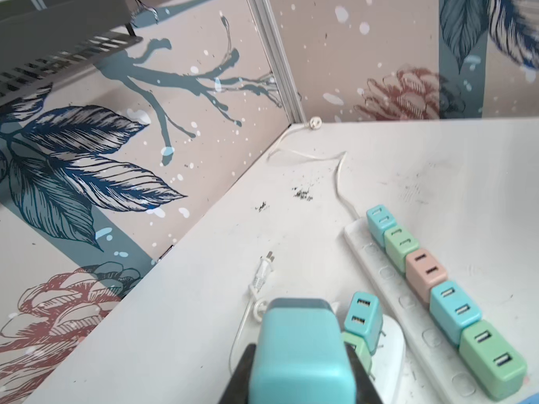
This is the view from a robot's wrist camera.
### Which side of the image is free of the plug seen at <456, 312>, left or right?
left

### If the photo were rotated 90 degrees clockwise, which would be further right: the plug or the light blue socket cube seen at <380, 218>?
the light blue socket cube

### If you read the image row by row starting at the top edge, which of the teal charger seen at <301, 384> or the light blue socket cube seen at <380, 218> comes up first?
the light blue socket cube

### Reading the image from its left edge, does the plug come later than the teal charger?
yes

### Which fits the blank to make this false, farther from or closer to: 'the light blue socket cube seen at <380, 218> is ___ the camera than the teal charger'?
closer to

